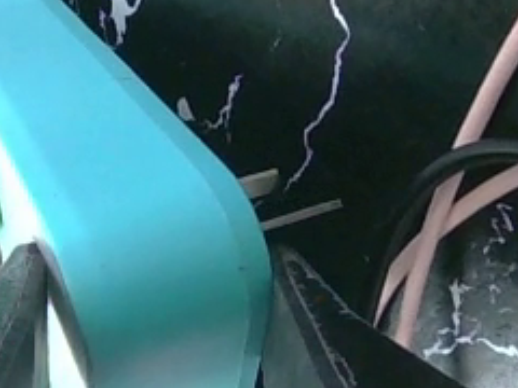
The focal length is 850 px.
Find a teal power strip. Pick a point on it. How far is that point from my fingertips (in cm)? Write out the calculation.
Where the fingertips would meet: at (164, 257), depth ≈ 14.9 cm
Teal power strip: at (145, 229), depth ≈ 12.3 cm
Ahead = object depth - fingertip depth = 12.3 - 14.9 = -2.6 cm
Right of the fingertips ≈ -0.2 cm
Down from the fingertips ≈ -0.7 cm
Total distance = √(ahead² + right² + down²) = √((-2.6)² + (-0.2)² + (-0.7)²) = 2.7 cm
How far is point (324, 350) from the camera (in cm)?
9.3
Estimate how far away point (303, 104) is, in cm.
16.1
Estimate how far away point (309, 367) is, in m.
0.089
